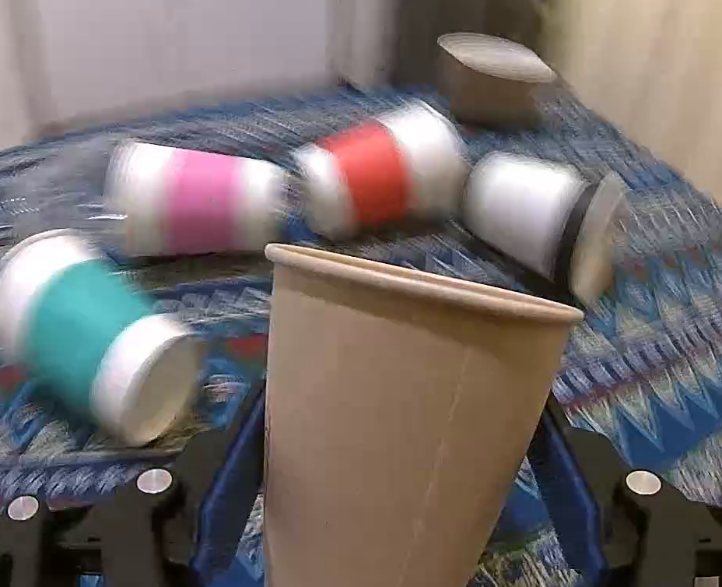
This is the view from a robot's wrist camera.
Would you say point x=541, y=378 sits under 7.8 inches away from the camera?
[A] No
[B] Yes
B
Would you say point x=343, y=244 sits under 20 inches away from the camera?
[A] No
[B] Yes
B
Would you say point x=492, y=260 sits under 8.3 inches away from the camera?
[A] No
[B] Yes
A
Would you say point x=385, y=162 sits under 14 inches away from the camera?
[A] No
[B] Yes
B
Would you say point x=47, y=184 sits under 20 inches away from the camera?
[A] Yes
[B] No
A
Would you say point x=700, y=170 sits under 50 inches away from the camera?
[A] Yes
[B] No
A
